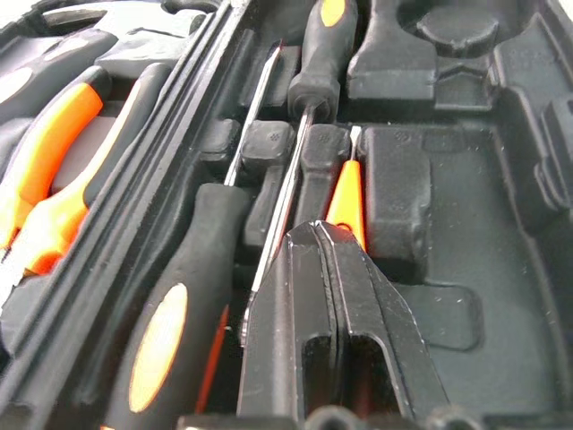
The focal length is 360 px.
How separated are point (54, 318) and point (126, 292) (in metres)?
0.019

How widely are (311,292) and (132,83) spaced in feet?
0.477

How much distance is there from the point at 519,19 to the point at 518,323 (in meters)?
0.131

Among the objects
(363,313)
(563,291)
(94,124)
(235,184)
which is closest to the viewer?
(363,313)

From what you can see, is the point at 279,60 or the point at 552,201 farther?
the point at 279,60

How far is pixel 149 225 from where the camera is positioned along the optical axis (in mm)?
115

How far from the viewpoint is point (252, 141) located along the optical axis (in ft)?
0.424

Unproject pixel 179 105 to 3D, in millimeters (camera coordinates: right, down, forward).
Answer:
(-43, -45, 144)

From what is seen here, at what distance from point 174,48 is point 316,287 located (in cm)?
14.8

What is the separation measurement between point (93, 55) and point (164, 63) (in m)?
0.052

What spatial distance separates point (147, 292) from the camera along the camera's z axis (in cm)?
10.7

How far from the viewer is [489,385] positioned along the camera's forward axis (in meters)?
0.092

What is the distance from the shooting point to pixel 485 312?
103 millimetres

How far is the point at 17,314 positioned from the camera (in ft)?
0.337

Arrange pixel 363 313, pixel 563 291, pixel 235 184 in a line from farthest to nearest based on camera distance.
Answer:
1. pixel 235 184
2. pixel 563 291
3. pixel 363 313

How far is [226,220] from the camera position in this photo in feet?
0.377

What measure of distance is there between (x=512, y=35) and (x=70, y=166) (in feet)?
0.636

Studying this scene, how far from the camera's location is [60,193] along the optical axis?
5.02 inches

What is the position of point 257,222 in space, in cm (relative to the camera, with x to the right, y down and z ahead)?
(-0.9, 0.2, 11.6)

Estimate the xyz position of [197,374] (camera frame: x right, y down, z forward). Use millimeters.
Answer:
(-23, 41, 92)

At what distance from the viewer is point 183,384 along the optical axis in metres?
0.089

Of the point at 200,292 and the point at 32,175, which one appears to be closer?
the point at 200,292

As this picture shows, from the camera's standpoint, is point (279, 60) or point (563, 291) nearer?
point (563, 291)
